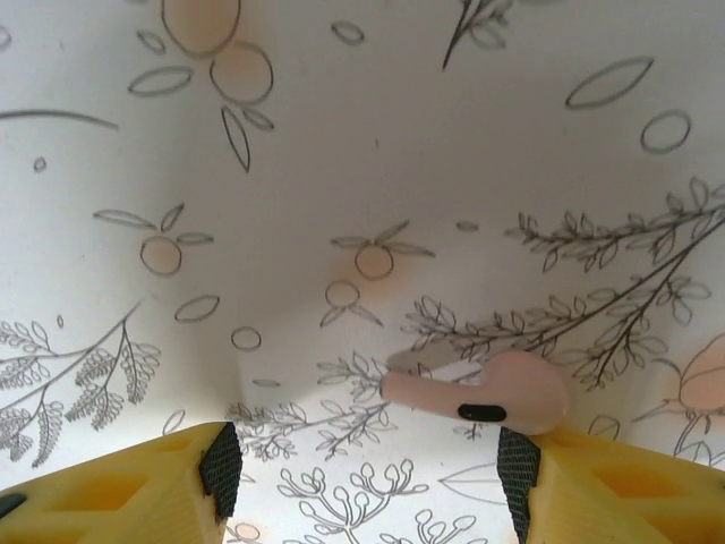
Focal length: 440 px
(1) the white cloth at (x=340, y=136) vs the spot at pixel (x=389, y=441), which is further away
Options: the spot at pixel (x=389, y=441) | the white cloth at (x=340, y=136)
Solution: the spot at pixel (x=389, y=441)
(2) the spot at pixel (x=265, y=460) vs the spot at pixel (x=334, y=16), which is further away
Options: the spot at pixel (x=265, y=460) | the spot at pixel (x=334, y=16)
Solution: the spot at pixel (x=265, y=460)
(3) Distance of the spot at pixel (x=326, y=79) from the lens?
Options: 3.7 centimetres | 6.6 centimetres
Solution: 6.6 centimetres
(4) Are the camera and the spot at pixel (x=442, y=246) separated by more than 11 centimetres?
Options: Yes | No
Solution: No
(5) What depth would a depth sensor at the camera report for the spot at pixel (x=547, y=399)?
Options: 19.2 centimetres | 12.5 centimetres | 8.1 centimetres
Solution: 8.1 centimetres
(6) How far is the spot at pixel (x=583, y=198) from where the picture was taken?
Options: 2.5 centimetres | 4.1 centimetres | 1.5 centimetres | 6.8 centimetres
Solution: 6.8 centimetres
